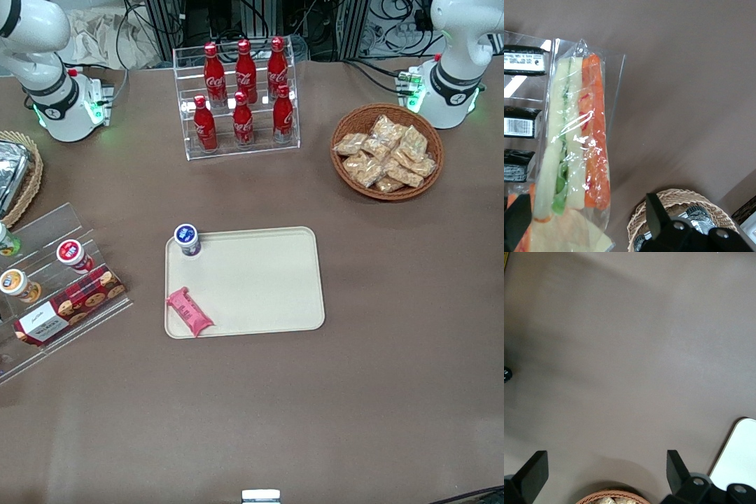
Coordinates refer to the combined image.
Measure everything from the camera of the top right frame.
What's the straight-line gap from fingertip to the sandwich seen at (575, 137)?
49 millimeters
